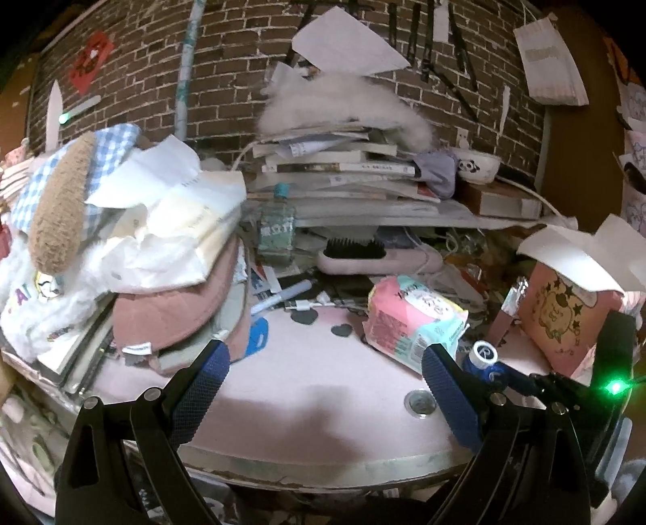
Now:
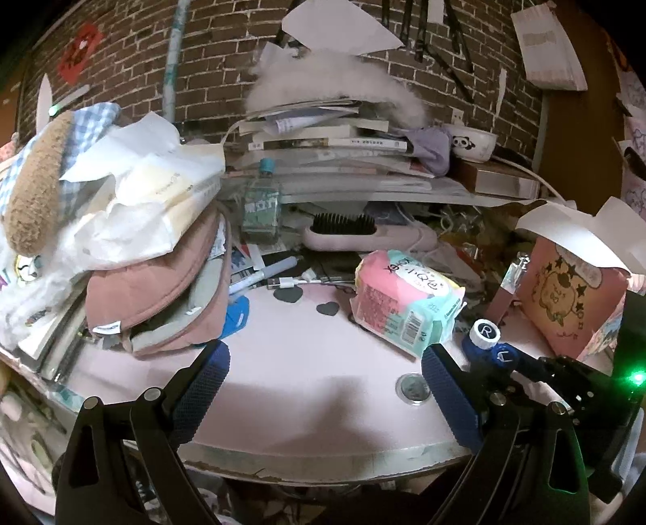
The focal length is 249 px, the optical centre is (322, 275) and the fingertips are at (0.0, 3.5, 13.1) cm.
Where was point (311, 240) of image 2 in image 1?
[324, 265]
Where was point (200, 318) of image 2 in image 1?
[227, 340]
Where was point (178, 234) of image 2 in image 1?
[209, 265]
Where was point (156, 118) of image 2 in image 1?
[177, 143]
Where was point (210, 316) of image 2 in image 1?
[235, 338]
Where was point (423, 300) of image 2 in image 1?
[430, 324]
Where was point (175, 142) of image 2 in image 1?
[196, 168]
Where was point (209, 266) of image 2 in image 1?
[233, 291]
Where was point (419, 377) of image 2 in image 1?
[425, 393]
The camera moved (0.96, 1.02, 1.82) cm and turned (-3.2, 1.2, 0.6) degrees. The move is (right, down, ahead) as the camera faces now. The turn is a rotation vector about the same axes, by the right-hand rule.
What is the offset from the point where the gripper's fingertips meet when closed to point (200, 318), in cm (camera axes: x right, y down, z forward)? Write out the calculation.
In image 1: (227, 340)
Lens distortion: too large to triangulate
Estimated depth: about 15.4 cm
Right of the camera: about -8.4 cm
Down from the camera: about 2.9 cm
From the fingertips = (right, down, depth) - fingertips = (-8.4, 2.9, 15.4) - (0.0, 3.5, 13.1) = (-8.4, -0.6, 2.3) cm
Is that point where the fingertips would close? no
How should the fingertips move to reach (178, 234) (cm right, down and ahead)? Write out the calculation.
In image 1: (209, 265)
Lens distortion: too large to triangulate
Estimated depth: about 12.8 cm
Right of the camera: about -8.6 cm
Down from the camera: about -2.4 cm
From the fingertips = (right, down, depth) - fingertips = (-8.6, -2.4, 12.8) - (0.0, 3.5, 13.1) = (-8.6, -5.9, -0.3) cm
Is that point where the fingertips would close? no
